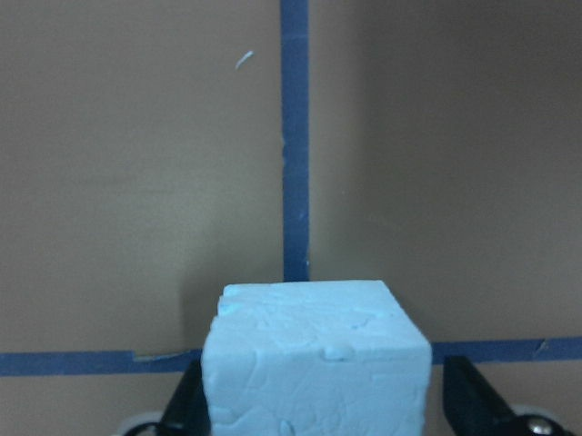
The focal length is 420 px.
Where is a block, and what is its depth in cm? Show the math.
Location: (314, 359)
Endpoints: (201, 358), (431, 358)
Size in the image = 431 - 201 = 230 px
Physical size ≈ 5.9 cm
Distance from the camera = focal length × physical size / size in the image = 420 × 5.9 / 230 = 10.8 cm
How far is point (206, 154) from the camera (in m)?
0.157
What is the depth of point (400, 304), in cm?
16.9
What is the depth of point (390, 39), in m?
0.152
